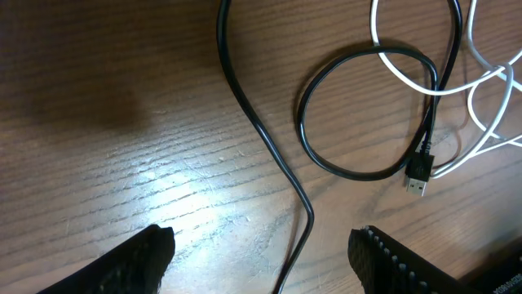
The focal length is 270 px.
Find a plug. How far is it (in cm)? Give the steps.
Location: (421, 162)
Opposite edges: (406, 170), (429, 176)
Apparent size = sqrt((429 - 406)^2 + (176 - 170)^2) = 24 px
Physical size: about 1.9 cm
Distance = focal length * physical size / apparent size = 270 * 1.9 / 24 = 21.4 cm
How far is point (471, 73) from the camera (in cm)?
21.0
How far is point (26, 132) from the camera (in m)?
0.116
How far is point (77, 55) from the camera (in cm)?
11.5
